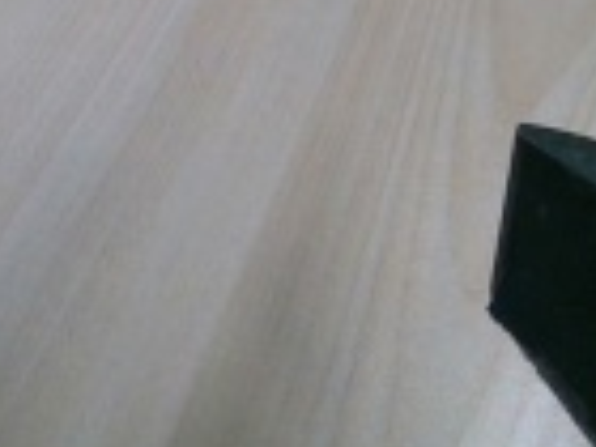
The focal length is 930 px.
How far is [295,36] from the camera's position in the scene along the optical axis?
0.194m

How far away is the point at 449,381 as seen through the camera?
0.164 metres

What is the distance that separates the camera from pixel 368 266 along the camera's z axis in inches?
6.76

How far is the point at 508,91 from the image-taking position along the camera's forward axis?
196 millimetres

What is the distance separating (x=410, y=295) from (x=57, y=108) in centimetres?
7.5

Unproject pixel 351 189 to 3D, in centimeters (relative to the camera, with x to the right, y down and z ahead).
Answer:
(0.9, -0.7, 17.9)

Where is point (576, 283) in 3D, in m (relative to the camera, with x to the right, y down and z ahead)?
(0.026, 0.005, 0.097)

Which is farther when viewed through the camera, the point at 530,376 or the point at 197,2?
the point at 197,2

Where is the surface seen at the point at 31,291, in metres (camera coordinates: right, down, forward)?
(-0.046, 0.012, 0.158)

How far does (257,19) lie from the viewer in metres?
0.195

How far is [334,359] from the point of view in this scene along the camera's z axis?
0.162 meters

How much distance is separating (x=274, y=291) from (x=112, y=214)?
0.106 ft

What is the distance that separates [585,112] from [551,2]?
3.0cm

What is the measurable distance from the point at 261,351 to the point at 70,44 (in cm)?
7.4

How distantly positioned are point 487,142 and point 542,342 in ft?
0.301

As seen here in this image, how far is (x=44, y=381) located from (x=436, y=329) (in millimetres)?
67

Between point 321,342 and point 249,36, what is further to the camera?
point 249,36

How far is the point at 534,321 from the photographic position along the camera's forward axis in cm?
10.4

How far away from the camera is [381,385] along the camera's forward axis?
16.2 cm

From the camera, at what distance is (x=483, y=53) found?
20.0cm
